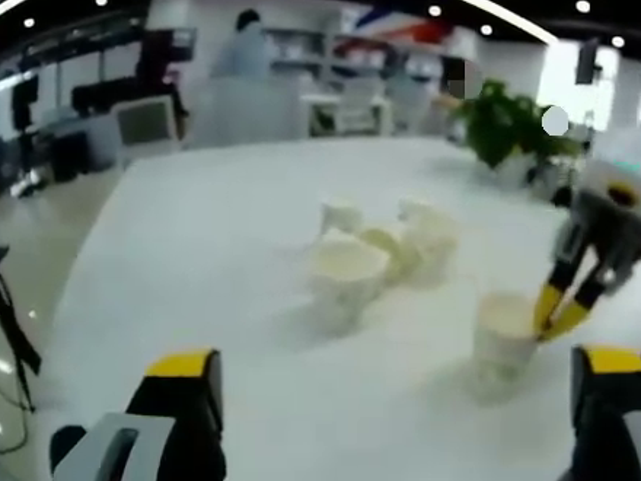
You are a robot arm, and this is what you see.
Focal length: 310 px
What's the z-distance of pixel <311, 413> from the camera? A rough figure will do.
Roughly 25 centimeters.
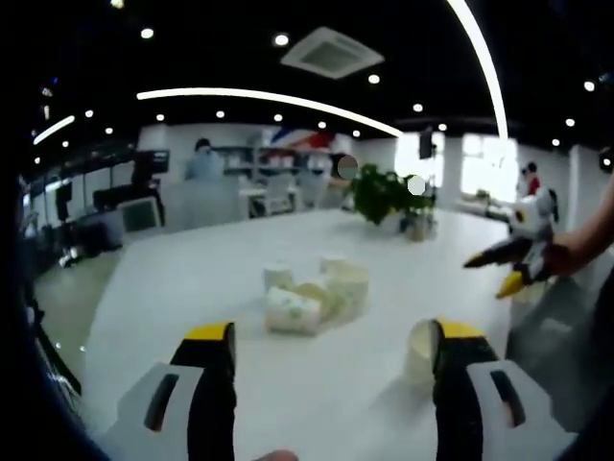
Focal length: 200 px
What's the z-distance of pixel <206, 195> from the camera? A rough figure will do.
Roughly 94 centimeters.
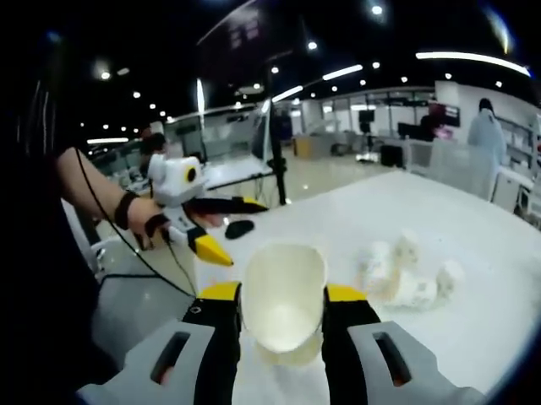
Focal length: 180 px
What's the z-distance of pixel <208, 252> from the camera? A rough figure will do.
Roughly 21 centimeters.
